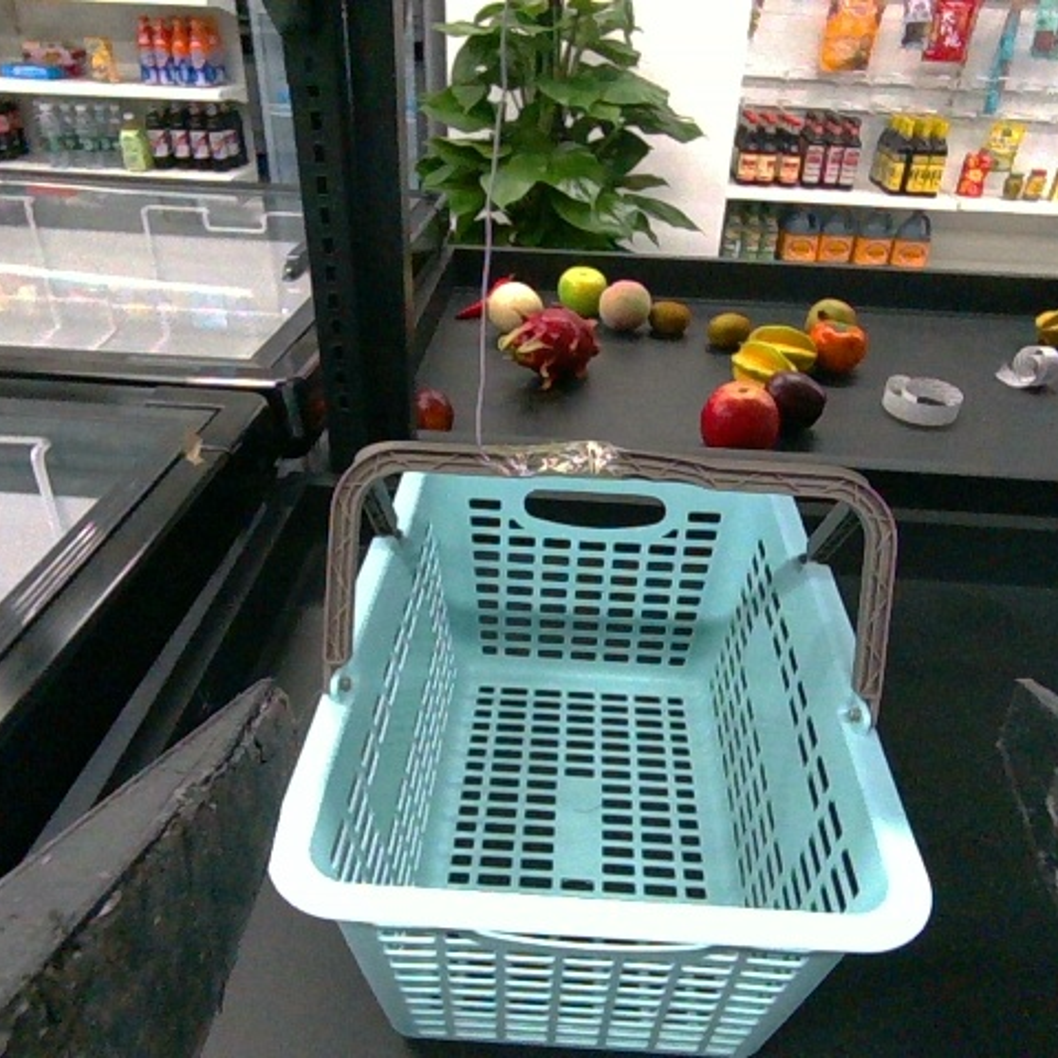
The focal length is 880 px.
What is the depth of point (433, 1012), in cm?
46.3
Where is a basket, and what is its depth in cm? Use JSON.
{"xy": [594, 814], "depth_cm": 64.7}
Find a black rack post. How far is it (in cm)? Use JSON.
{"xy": [340, 42], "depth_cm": 70.9}
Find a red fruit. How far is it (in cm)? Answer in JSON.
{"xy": [737, 417], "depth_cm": 109.3}
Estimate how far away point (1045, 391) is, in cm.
136.3
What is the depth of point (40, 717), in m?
0.529
